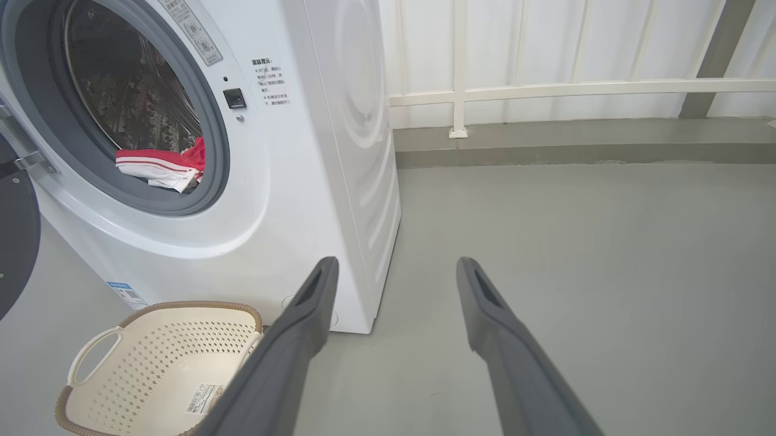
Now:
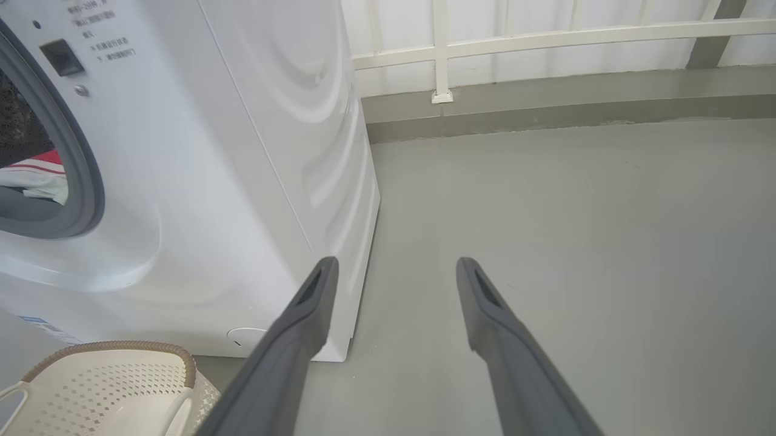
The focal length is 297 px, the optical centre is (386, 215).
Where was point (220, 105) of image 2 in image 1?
[323, 133]
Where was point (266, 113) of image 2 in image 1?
[342, 139]
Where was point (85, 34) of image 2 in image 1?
[263, 89]
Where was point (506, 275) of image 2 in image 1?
[504, 280]
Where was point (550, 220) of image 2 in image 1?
[545, 239]
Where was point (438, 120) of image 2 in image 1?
[454, 152]
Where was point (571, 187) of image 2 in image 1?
[566, 213]
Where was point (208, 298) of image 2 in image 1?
[279, 268]
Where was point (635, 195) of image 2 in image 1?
[620, 223]
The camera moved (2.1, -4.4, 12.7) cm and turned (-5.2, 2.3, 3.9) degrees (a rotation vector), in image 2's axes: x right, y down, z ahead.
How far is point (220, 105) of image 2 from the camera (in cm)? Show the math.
Match in image 1: (323, 133)
Lens distortion: small
Without the rotation = (323, 133) rotated by (5.2, -2.3, -3.9) degrees = (302, 107)
Shift in x = 302 − 220 = 82 px
Pixels from centre = 302 − 386 = -84 px
Depth = (focal length × move right − pixels from centre × move ahead) / shift = (297 × 2.1 − (-84) × 12.7) / 82 = (623.7 − (-1066.8)) / 82 = 1690.5 / 82 = 20.6 cm
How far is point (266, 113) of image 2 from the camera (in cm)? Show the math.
Match in image 1: (342, 139)
Lens distortion: small
Without the rotation = (342, 139) rotated by (5.2, -2.3, -3.9) degrees = (322, 113)
Shift in x = 322 − 266 = 56 px
Pixels from centre = 322 − 386 = -64 px
Depth = (focal length × move right − pixels from centre × move ahead) / shift = (297 × 2.1 − (-64) × 12.7) / 56 = (623.7 − (-812.8)) / 56 = 1436.5 / 56 = 25.7 cm
